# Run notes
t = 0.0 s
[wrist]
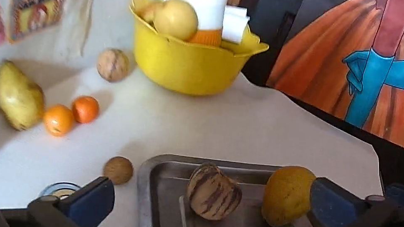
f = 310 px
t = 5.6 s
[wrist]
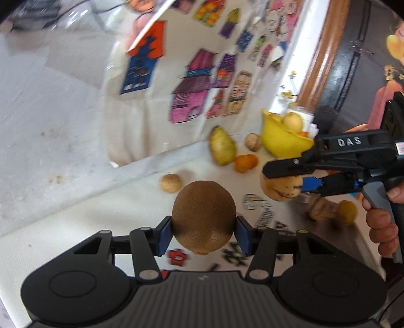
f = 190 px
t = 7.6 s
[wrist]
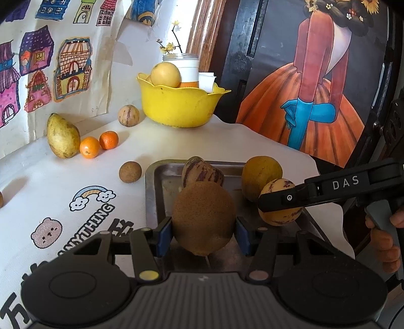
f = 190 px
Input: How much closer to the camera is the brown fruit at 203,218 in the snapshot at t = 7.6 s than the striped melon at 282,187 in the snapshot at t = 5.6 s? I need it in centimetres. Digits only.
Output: 6
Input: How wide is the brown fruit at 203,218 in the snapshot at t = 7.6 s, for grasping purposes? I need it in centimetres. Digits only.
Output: 5
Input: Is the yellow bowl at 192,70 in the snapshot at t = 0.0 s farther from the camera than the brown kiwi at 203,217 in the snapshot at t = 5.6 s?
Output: Yes
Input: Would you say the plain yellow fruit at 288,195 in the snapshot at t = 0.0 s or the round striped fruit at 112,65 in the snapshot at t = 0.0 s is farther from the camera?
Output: round striped fruit
